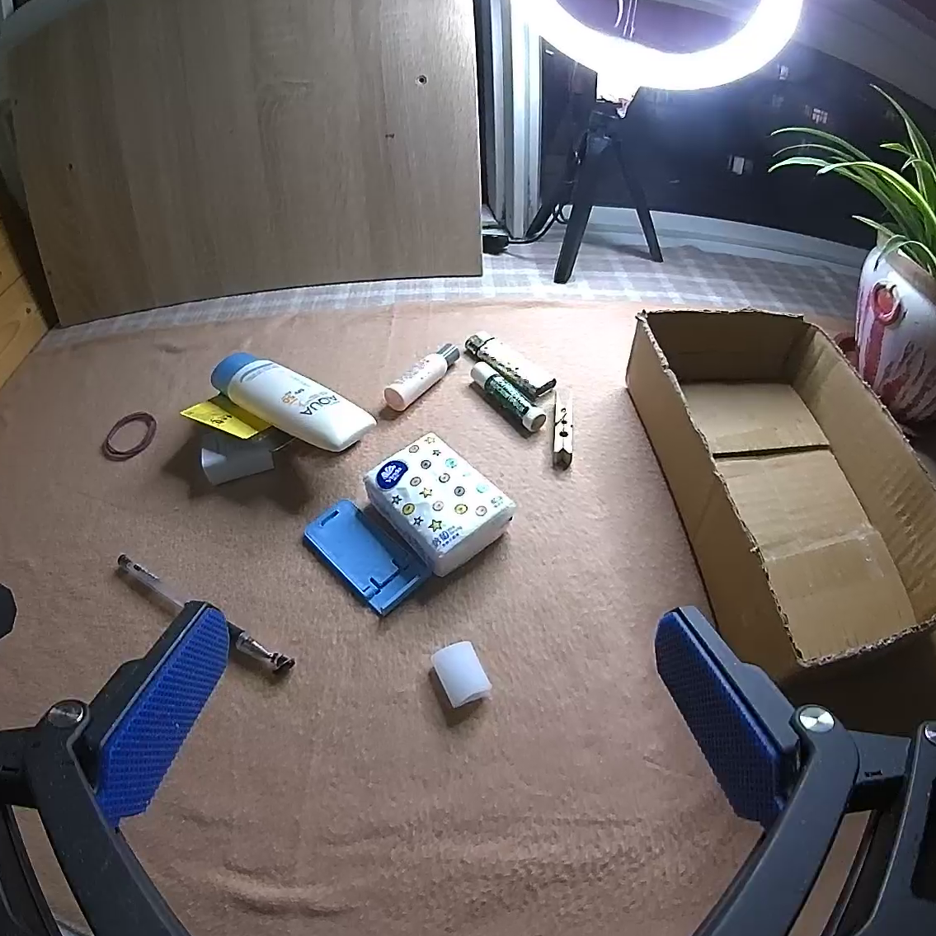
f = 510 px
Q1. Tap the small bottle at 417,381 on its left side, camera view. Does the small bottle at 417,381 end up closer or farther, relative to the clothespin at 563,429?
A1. closer

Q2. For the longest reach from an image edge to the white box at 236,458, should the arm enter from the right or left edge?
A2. right

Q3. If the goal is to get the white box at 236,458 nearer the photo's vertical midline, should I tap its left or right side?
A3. left

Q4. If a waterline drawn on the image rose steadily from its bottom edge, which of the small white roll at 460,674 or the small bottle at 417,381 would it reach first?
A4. the small white roll

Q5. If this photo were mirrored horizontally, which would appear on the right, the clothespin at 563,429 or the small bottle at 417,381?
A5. the small bottle

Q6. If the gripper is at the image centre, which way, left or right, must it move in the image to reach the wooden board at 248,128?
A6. left

